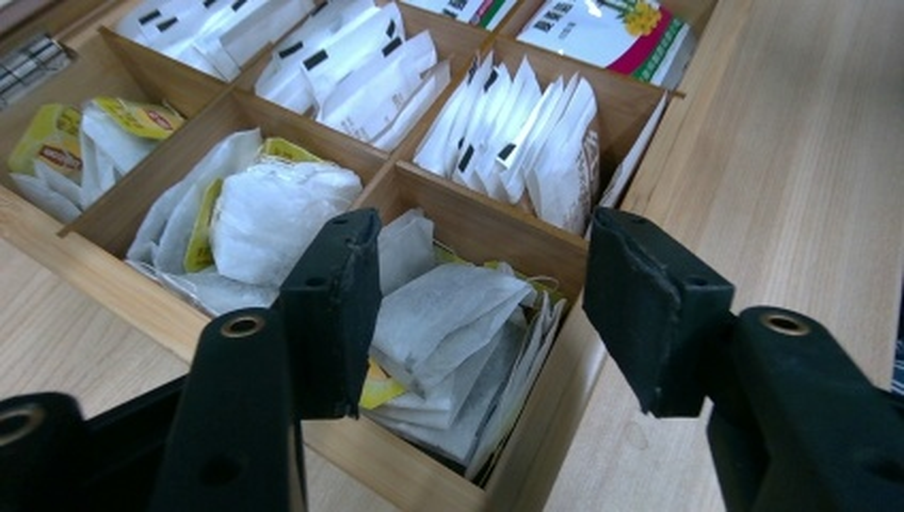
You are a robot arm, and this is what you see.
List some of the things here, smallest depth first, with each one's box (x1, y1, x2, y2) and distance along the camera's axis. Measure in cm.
- yellow tea packet: [360, 358, 405, 410]; 12.9 cm
- wooden compartment box: [0, 0, 663, 510]; 13.0 cm
- white tea bag: [158, 267, 279, 316]; 13.5 cm
- white tea bag: [209, 160, 362, 288]; 14.4 cm
- yellow tea packet: [183, 179, 224, 273]; 15.0 cm
- white tea bag: [377, 209, 437, 297]; 15.4 cm
- white tea bag: [11, 173, 81, 224]; 15.8 cm
- white paper packet: [316, 32, 437, 143]; 16.7 cm
- yellow tea packet: [9, 105, 83, 183]; 17.4 cm
- yellow tea packet: [94, 96, 183, 141]; 18.0 cm

